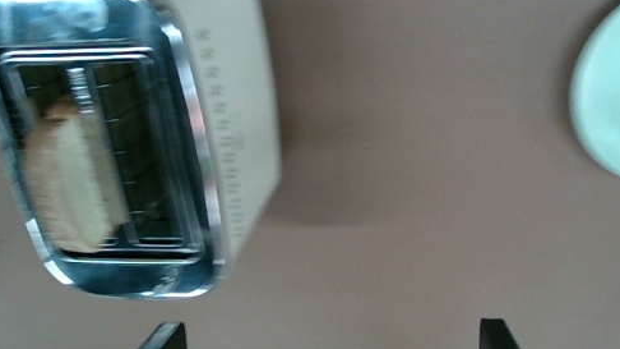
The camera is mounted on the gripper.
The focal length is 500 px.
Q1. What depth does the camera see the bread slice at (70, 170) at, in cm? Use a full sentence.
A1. The z-distance from the camera to the bread slice at (70, 170) is 32.2 cm.

